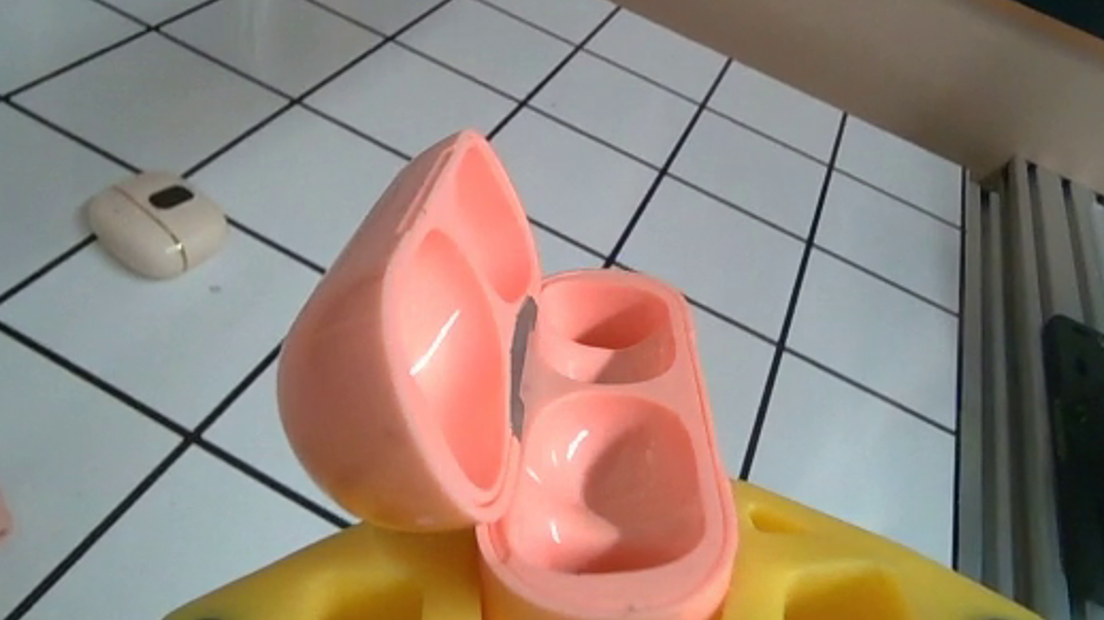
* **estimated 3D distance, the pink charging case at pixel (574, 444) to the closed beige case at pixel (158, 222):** 0.327 m
